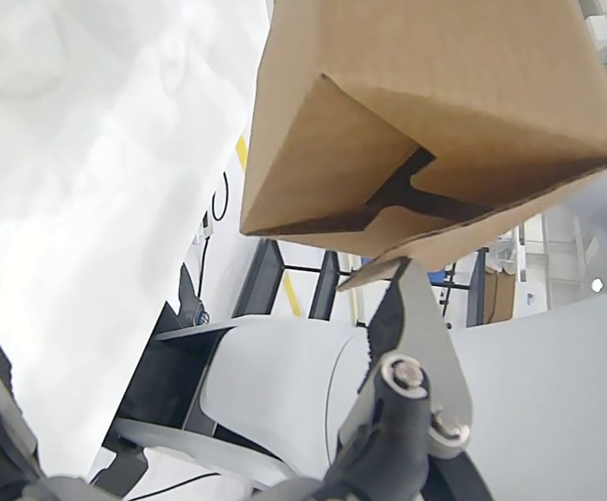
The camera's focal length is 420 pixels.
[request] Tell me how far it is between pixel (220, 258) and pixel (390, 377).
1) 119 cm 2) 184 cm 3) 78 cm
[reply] 2)
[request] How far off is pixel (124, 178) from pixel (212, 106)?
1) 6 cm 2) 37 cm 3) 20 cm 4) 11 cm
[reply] 3)
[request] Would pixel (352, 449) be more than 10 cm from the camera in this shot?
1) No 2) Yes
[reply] 1)
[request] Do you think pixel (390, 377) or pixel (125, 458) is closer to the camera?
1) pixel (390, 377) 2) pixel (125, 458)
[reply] 1)
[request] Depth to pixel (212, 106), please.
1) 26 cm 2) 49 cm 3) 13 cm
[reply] 2)
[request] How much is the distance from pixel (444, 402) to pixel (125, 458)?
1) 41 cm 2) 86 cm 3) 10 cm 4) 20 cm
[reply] 2)
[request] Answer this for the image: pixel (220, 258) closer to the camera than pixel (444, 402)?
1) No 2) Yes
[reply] 1)
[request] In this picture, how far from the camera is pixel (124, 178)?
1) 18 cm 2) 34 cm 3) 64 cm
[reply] 2)
